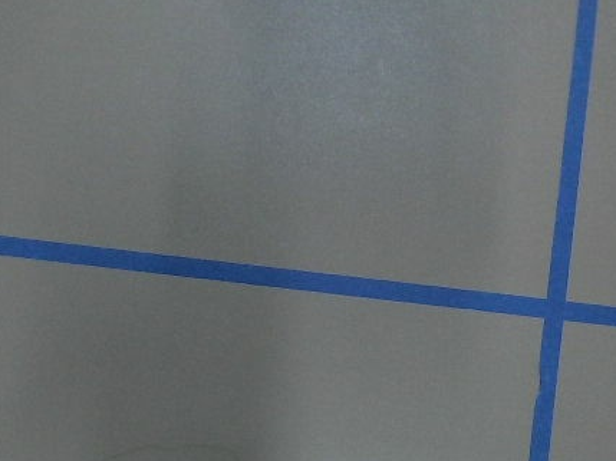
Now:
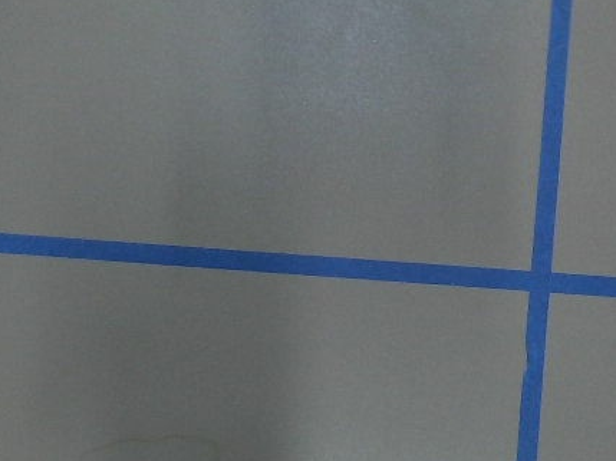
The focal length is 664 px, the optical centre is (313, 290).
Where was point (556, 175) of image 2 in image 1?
[574, 205]
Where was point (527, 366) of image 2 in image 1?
[540, 390]
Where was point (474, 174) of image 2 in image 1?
[494, 201]
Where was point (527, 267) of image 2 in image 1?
[542, 295]
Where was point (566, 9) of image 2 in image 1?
[589, 44]
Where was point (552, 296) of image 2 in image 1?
[566, 324]
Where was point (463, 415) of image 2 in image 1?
[475, 436]
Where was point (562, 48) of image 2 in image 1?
[583, 81]
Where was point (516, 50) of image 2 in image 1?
[539, 83]
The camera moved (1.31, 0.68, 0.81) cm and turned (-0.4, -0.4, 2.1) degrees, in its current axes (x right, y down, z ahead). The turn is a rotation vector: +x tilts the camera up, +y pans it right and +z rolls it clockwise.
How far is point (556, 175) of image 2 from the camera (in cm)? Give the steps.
In image 1: (574, 205)
Lens distortion: small
Corrected for the turn = (574, 205) rotated by (0.4, 0.4, -2.1) degrees = (576, 190)
Parallax in x = 576 - 556 = 20 px
Pixels from centre = 576 - 313 = 263 px
Depth = (focal length * move right - pixels from centre * move ahead) / parallax = (664 * 1.31 - 263 * 0.81) / 20 = (869.84 - 213.03) / 20 = 656.81 / 20 = 32.8 cm
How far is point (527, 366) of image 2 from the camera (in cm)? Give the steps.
In image 1: (540, 390)
Lens distortion: small
Corrected for the turn = (540, 390) rotated by (0.4, 0.4, -2.1) degrees = (548, 377)
Parallax in x = 548 - 527 = 21 px
Pixels from centre = 548 - 313 = 235 px
Depth = (focal length * move right - pixels from centre * move ahead) / parallax = (664 * 1.31 - 235 * 0.81) / 21 = (869.84 - 190.35) / 21 = 679.49 / 21 = 32.4 cm
